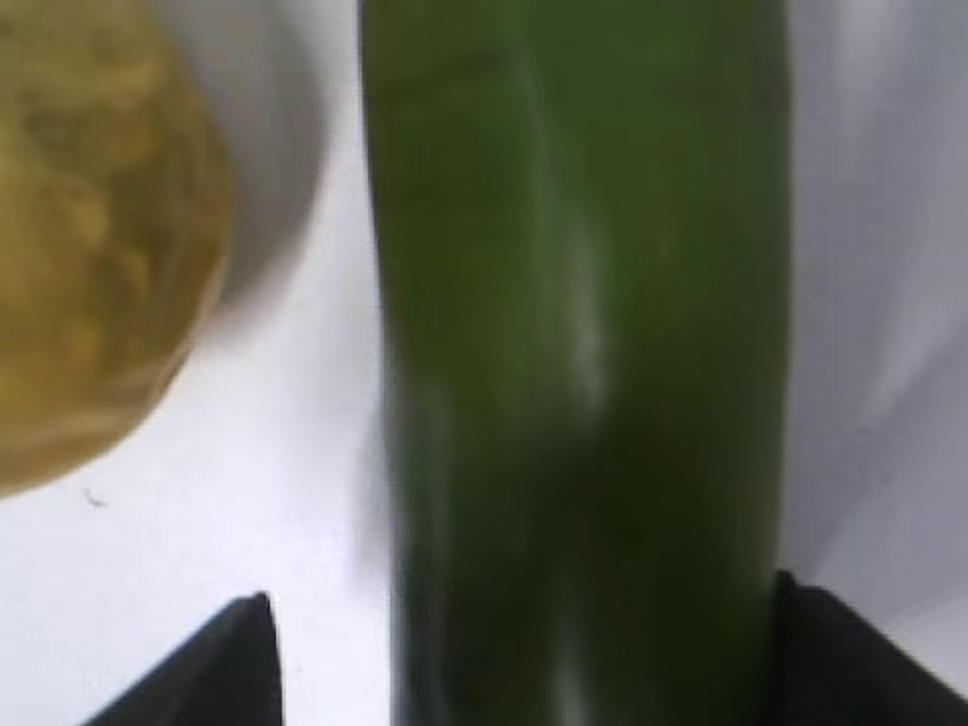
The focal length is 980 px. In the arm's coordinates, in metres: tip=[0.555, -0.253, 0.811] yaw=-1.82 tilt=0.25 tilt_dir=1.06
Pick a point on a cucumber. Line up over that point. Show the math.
Cucumber: at (577, 401)
Spot straight below the gripper: (521, 649)
Gap right in the picture ≈ 0.010 m
Gap up in the picture ≈ 0.040 m
Picture right, in the arm's axes = (cos(yaw), sin(yaw)) = (cos(-1.82), sin(-1.82)) = (-0.247, -0.969)
Picture up, in the arm's axes = (-sin(yaw), cos(yaw)) = (0.969, -0.247)
Move = gap right * picture right + gap up * picture up = 0.010 * (-0.247, -0.969) + 0.040 * (0.969, -0.247) = (0.036, -0.020) m
New position = tip + move = (0.555, -0.253) + (0.036, -0.020) = (0.591, -0.273) m
Length of the move = sqrt(0.036^2 + (-0.020)^2) = 0.041 m
Lined up before moving (within 0.02 m)? 0.041 >= 0.02, so no
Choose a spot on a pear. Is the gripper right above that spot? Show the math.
Pear: at (27, 241)
Spot straight below the gripper: (521, 649)
Gap right in the picture ≈ -0.041 m
Gap up in the picture ≈ 0.051 m
Picture right, in the arm's axes = (cos(yaw), sin(yaw)) = (cos(-1.82), sin(-1.82)) = (-0.247, -0.969)
Picture up, in the arm's axes = (-sin(yaw), cos(yaw)) = (0.969, -0.247)
Move = gap right * picture right + gap up * picture up = -0.041 * (-0.247, -0.969) + 0.051 * (0.969, -0.247) = (0.060, 0.027) m
New position = tip + move = (0.555, -0.253) + (0.060, 0.027) = (0.615, -0.226) m
Length of the move = sqrt(0.060^2 + 0.027^2) = 0.066 m
Lined up (within 0.02 m)? 0.066 >= 0.02, so no
